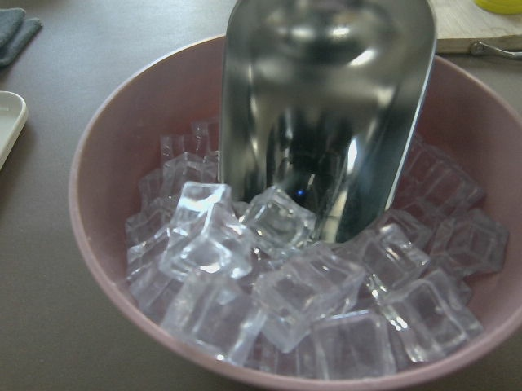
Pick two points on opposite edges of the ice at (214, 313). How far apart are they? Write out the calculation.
Real size ≈ 3.0 cm
Edge pixels: (178, 294), (257, 335)
Apparent size = √((257 − 178)² + (335 − 294)²) = 89 px
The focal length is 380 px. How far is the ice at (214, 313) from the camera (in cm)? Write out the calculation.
Depth = focal length × real size / apparent size = 380 × 3.0 / 89 = 12.8 cm
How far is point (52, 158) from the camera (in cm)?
29.7
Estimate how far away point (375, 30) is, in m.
0.177
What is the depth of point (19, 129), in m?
0.310
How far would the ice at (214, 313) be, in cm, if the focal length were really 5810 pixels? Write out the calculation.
Depth = focal length × real size / apparent size = 5810 × 3.0 / 89 = 195.8 cm
